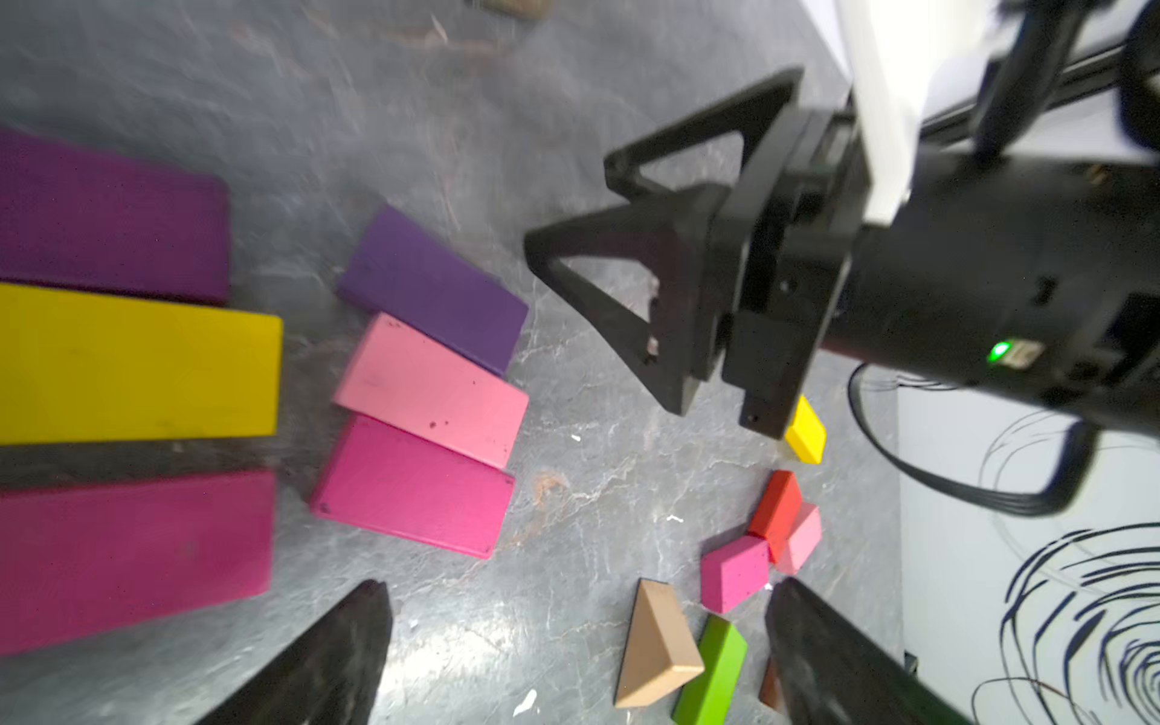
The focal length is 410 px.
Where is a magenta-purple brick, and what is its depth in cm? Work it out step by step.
Pixel: (113, 219)
Edges: (106, 292), (121, 156)
Apparent span = √((121 - 106)² + (292 - 156)²) = 137 px
Actual span ≈ 2.9 cm
Depth = focal length × actual span / apparent span = 410 × 2.9 / 137 = 8.7 cm
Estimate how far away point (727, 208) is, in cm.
9.3
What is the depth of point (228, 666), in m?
0.110
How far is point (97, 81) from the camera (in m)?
0.099
